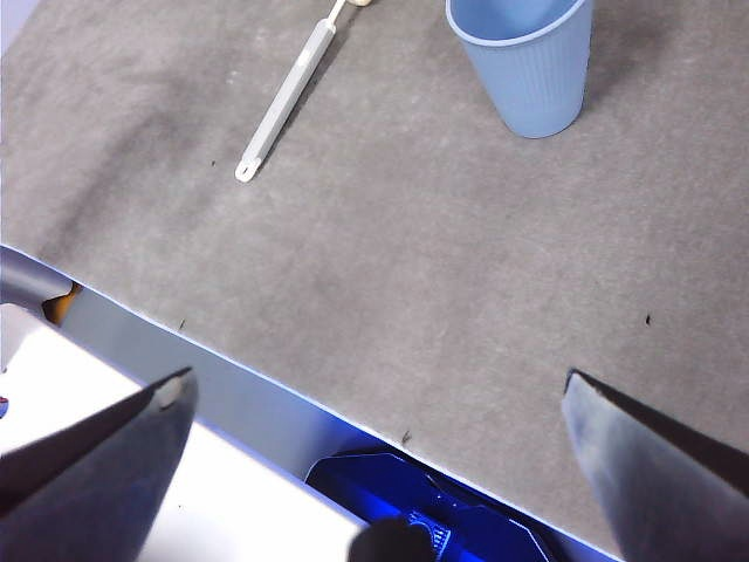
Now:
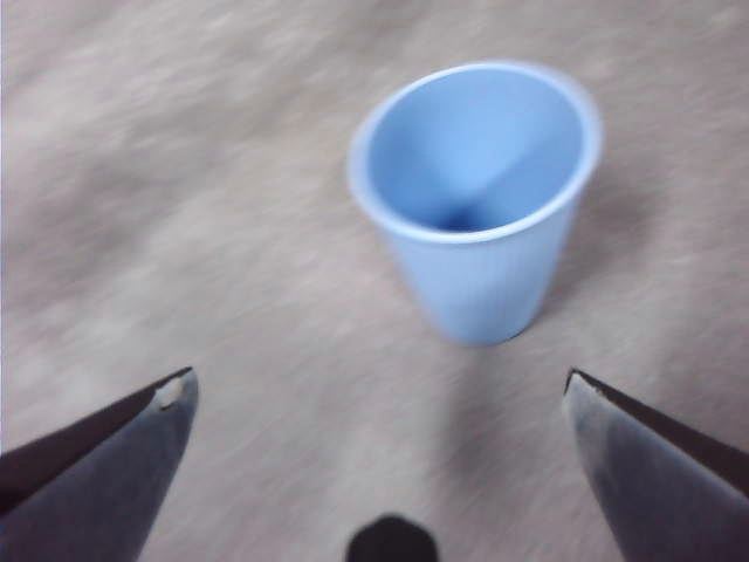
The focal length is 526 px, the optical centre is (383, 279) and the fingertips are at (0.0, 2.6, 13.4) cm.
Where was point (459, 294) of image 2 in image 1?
[521, 88]
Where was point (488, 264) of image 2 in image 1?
[536, 59]
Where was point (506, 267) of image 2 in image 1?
[548, 61]
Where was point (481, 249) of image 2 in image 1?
[530, 48]
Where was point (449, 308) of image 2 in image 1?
[515, 105]
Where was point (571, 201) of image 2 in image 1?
[589, 3]
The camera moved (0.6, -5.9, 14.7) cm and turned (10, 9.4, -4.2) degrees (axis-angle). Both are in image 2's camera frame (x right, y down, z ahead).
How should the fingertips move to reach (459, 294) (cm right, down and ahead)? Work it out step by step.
Match in image 1: (521, 88)
Lens distortion: small
Corrected for the turn = (521, 88) rotated by (-10, -9.4, 4.2) degrees = (437, 197)
Shift in y = 197 - 294 = -97 px
Pixels from centre = 197 - 279 = -82 px
Depth = (focal length * move down - pixels from centre * move ahead) / shift = (526 * (-5.9) - (-82) * 14.7) / (-97) = (-3103.4 - (-1205.4)) / (-97) = -1898 / (-97) = 19.6 cm
Right of the camera = (x - centre x) * depth / focal length = (459 - 383) * 19.6 / 526 = 2.8 cm
Down from the camera = (y - centre y) * depth / focal length = (294 - 279) * 19.6 / 526 = 0.6 cm
From the fingertips = (right, down, depth) - fingertips = (2.8, 0.6, 19.6) - (0.0, 2.6, 13.4) = (2.8, -2.0, 6.2) cm
Between the fingers? no
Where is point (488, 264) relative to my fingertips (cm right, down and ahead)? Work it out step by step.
Match in image 1: (536, 59)
Lens distortion: small
Corrected for the turn = (536, 59) rotated by (-10, -9.4, 4.2) degrees = (451, 174)
Shift in y = 174 - 264 = -90 px
Pixels from centre = 174 - 279 = -105 px
Depth = (focal length * move down - pixels from centre * move ahead) / shift = (526 * (-5.9) - (-105) * 14.7) / (-90) = (-3103.4 - (-1543.5)) / (-90) = -1559.9 / (-90) = 17.3 cm
Right of the camera = (x - centre x) * depth / focal length = (488 - 383) * 17.3 / 526 = 3.5 cm
Down from the camera = (y - centre y) * depth / focal length = (264 - 279) * 17.3 / 526 = -0.5 cm
From the fingertips = (right, down, depth) - fingertips = (3.5, -0.5, 17.3) - (0.0, 2.6, 13.4) = (3.5, -3.1, 3.9) cm
Between the fingers? no
